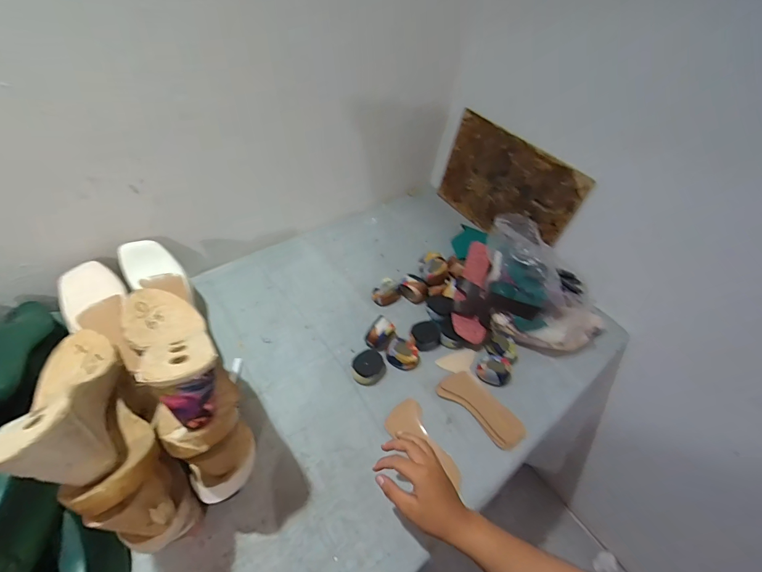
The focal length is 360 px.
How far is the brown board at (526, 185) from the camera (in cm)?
93.0
